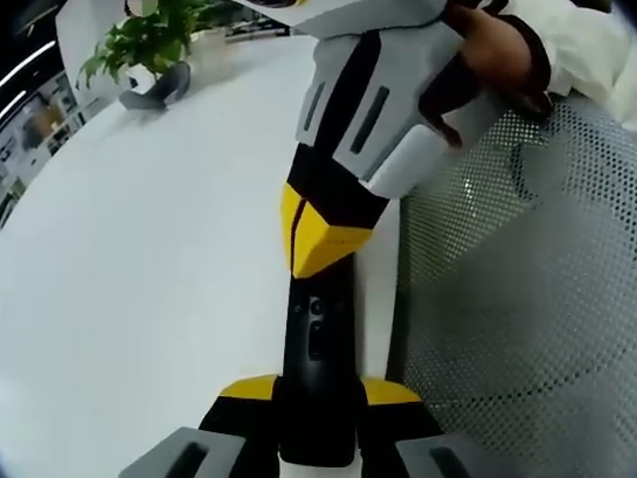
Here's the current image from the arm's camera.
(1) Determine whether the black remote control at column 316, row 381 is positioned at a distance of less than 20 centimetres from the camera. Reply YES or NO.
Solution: YES
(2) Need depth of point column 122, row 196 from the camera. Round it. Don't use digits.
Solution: Twenty-three centimetres
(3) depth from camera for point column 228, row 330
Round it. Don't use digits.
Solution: Fourteen centimetres
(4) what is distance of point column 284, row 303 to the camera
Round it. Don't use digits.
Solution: Fifteen centimetres
